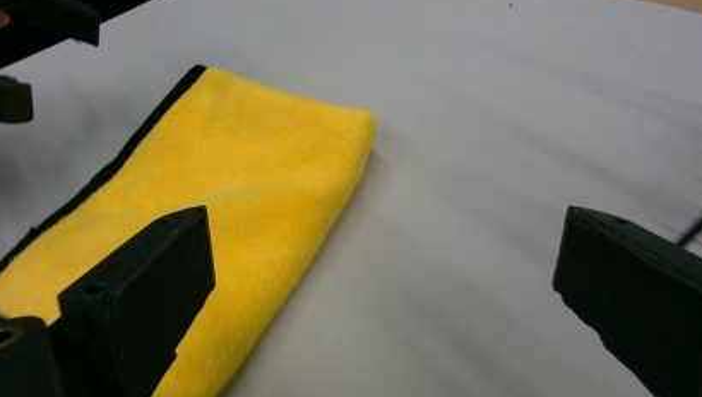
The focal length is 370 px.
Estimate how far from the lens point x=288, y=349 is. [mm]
Approx. 166 millimeters.

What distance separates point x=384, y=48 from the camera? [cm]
Approx. 30 centimeters.

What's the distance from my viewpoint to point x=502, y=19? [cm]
Approx. 29 centimeters.

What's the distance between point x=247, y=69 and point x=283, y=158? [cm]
Approx. 14 centimeters.

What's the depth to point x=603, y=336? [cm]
Approx. 8 centimeters.

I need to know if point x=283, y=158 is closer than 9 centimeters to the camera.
No.

